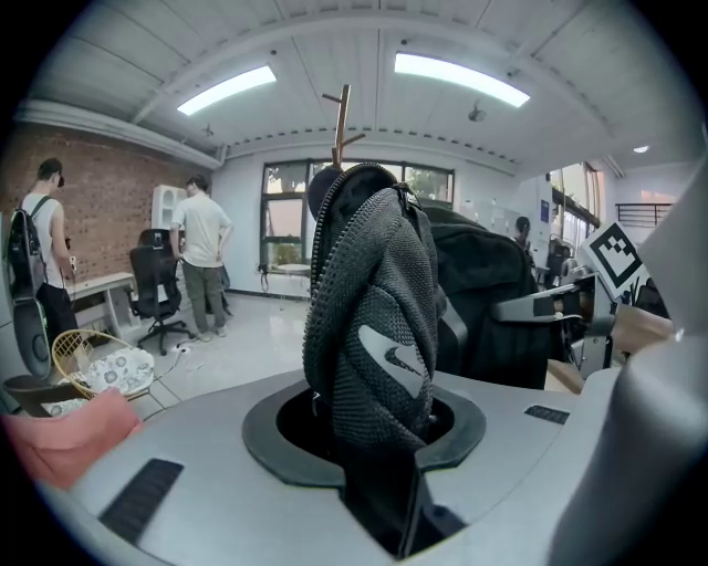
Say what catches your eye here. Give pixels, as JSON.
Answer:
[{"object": "grey mesh shoulder strap", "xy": [371, 320]}]

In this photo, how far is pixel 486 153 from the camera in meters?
1.992

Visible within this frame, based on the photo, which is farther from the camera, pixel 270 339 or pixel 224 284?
pixel 224 284

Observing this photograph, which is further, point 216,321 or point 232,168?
point 232,168

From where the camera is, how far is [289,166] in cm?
258.0

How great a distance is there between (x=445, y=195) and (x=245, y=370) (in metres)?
3.727

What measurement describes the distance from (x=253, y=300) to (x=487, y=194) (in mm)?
4492

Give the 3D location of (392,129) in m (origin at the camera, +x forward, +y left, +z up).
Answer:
(1.975, -0.527, 2.307)

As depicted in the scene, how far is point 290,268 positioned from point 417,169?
2703mm

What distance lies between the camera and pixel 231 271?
2877 millimetres

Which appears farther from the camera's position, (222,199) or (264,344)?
(222,199)

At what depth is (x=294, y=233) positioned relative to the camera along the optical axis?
9.414 ft

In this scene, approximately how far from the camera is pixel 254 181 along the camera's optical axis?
8.316 ft

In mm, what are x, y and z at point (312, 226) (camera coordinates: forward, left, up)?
(2809, 783, 1000)

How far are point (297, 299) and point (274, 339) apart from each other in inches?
47.71

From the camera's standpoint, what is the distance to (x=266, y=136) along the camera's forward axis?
2.064 m

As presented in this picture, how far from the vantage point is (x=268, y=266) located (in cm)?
293.0

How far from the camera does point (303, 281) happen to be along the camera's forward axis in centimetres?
274.3
